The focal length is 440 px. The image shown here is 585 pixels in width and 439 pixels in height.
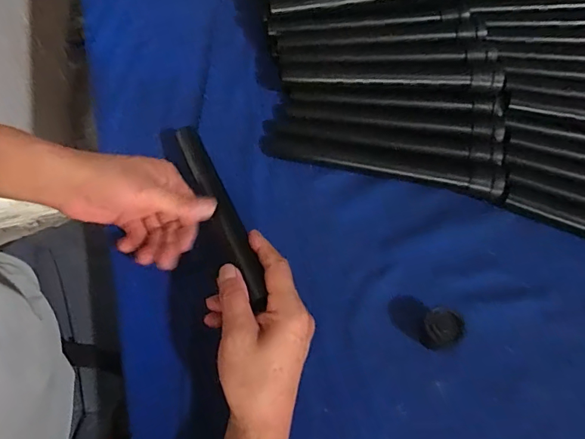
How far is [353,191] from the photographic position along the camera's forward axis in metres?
0.487

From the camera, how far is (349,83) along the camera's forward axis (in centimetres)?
51.2

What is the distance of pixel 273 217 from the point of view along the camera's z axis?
48.3 cm

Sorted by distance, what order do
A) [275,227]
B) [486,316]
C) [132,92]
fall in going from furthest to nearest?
[132,92], [275,227], [486,316]

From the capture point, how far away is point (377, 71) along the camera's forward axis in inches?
20.27

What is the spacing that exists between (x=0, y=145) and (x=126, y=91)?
22.5 cm

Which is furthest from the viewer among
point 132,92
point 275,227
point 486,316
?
point 132,92

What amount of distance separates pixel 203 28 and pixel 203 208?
324 millimetres

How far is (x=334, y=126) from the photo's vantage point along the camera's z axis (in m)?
0.508

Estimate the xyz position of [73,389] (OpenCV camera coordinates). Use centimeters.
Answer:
(-22.0, 17.0, 43.7)

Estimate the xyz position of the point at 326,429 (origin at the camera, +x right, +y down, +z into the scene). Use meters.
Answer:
(0.029, 0.182, 0.386)

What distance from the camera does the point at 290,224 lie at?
0.479 meters

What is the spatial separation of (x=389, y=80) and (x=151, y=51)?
312 millimetres

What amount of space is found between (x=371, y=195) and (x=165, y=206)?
22.1 centimetres

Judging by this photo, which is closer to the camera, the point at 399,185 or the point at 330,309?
the point at 330,309

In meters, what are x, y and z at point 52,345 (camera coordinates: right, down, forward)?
(-0.241, 0.126, 0.436)

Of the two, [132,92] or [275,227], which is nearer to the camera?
[275,227]

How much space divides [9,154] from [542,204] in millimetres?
503

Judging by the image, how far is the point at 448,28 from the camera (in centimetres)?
53.8

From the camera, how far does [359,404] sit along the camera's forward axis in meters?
0.396

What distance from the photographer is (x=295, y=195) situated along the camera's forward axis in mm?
490

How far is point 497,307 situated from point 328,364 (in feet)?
0.561

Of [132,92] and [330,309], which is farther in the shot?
[132,92]
